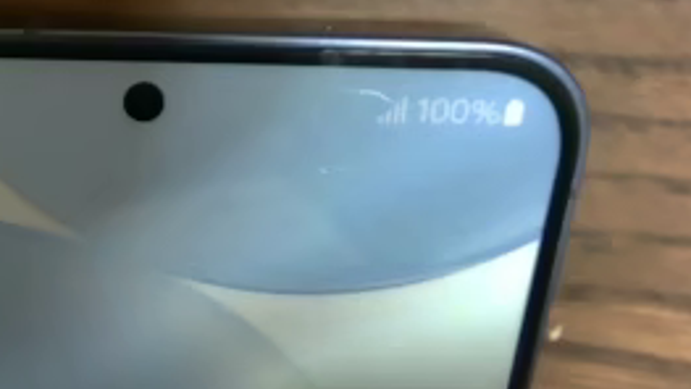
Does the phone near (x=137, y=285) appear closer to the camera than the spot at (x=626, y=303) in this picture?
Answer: yes
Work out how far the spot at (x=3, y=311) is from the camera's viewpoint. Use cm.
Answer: Roughly 7.2 centimetres.
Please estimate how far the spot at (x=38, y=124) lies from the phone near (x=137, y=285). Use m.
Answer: About 0.017 metres apart.
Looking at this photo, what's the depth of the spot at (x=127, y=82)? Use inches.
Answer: About 2.7 inches.
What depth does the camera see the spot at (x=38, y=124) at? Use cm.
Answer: I'd estimate 6.8 centimetres.
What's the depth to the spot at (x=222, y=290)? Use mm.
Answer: Roughly 77 millimetres.
